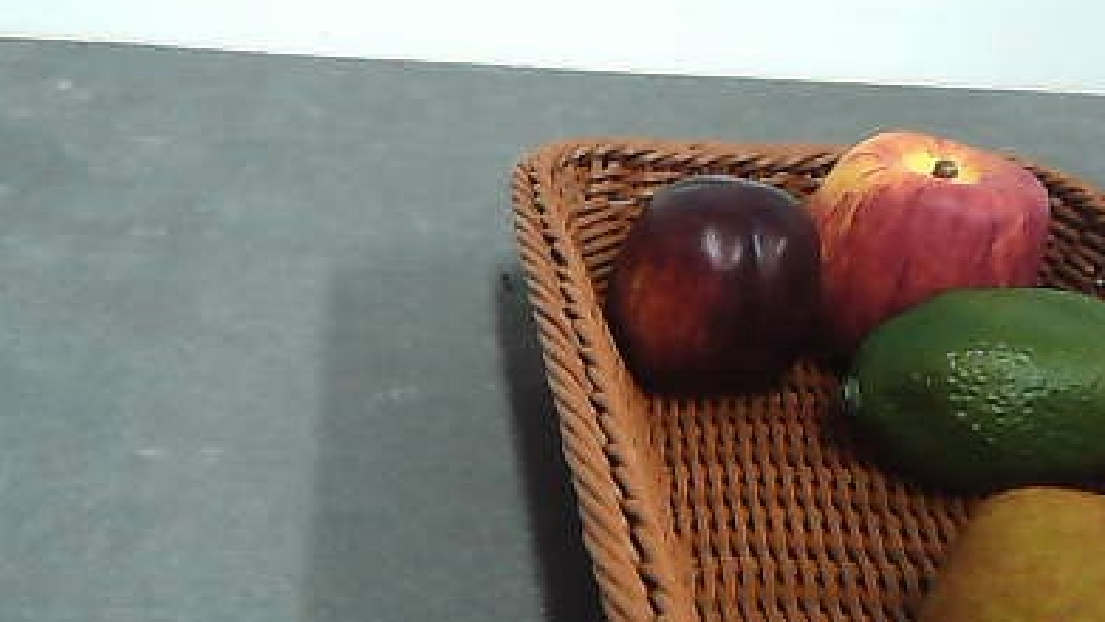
If the dark purple round fruit located at x=716, y=275 and the green avocado-like fruit located at x=990, y=388 swapped places, which one would move leftward in the picture, the dark purple round fruit located at x=716, y=275 or the green avocado-like fruit located at x=990, y=388?
The green avocado-like fruit

Where, left or right, would the green avocado-like fruit located at x=990, y=388 be in a top-bottom flipped copy of the picture?
Right

